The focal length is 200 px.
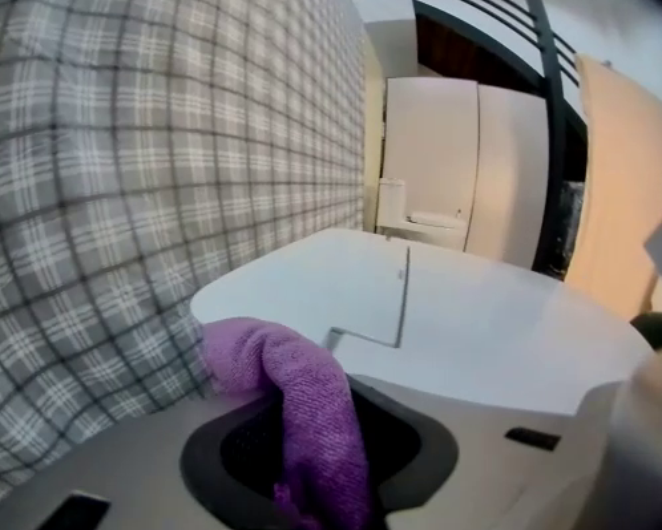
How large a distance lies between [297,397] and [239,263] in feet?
1.16

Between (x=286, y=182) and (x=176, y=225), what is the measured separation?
31.2 centimetres

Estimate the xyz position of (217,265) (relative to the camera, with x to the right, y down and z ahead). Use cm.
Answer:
(-19.9, -0.2, 32.0)

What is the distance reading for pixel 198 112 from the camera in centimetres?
22.5

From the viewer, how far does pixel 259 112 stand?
0.34 metres

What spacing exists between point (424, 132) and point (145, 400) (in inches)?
94.63

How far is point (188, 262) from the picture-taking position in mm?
263

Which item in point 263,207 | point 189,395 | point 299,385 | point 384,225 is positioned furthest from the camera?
point 384,225

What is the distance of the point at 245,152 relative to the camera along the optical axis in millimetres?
332

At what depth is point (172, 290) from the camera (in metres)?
0.24

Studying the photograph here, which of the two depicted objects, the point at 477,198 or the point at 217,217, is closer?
the point at 217,217

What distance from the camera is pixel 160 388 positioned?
219mm

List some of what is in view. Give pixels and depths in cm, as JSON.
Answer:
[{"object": "purple cloth", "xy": [290, 360], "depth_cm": 8.5}]

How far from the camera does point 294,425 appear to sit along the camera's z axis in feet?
0.21

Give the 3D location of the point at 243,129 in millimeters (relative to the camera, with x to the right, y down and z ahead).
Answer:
(-154, -253, 314)

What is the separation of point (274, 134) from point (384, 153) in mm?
1769

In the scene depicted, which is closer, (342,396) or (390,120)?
(342,396)

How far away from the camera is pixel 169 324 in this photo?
9.36 inches
